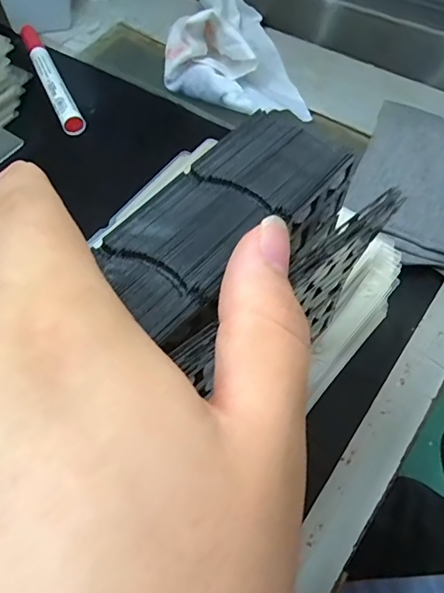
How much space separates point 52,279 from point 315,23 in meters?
0.373

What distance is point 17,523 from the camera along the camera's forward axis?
63mm

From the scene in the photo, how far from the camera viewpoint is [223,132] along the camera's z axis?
345mm

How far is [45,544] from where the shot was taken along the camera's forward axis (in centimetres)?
6.2

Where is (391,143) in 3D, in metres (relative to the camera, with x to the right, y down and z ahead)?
(0.117, -0.105, 0.308)

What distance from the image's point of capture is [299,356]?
9.5 centimetres

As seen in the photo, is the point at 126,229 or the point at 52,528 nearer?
the point at 52,528

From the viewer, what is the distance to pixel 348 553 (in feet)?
0.691

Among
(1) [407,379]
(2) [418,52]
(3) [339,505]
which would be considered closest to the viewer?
(3) [339,505]

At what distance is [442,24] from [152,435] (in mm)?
355

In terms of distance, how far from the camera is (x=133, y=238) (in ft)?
0.415

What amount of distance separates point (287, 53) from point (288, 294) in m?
0.354

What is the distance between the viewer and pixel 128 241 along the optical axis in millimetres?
126

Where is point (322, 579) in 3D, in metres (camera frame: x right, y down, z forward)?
(0.046, 0.130, 0.206)

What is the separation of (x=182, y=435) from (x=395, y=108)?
1.050ft

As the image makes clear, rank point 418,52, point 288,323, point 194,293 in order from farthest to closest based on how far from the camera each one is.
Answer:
point 418,52 → point 194,293 → point 288,323

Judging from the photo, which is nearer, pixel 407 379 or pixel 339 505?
pixel 339 505

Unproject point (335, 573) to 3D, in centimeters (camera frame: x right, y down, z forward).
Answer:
(5.2, 12.8, 20.7)

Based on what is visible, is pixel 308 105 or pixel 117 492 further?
pixel 308 105

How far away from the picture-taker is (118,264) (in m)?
0.123

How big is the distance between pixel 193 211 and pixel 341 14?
0.306m

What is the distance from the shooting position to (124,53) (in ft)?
1.299

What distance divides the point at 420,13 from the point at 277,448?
0.344 metres
